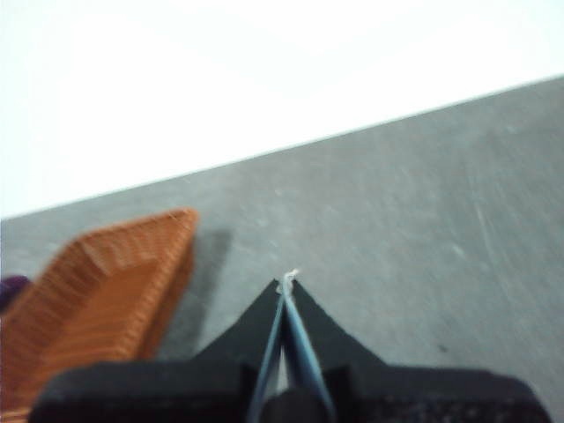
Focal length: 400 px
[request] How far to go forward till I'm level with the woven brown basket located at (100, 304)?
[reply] 11.9 inches.
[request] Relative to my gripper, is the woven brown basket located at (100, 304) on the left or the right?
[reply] Left.
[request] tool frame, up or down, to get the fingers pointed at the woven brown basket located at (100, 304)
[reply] Down.
